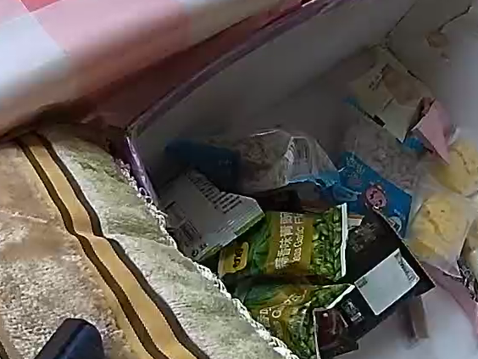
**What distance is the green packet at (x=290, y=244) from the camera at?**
around 27.9 cm

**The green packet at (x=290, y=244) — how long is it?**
around 6.5 cm

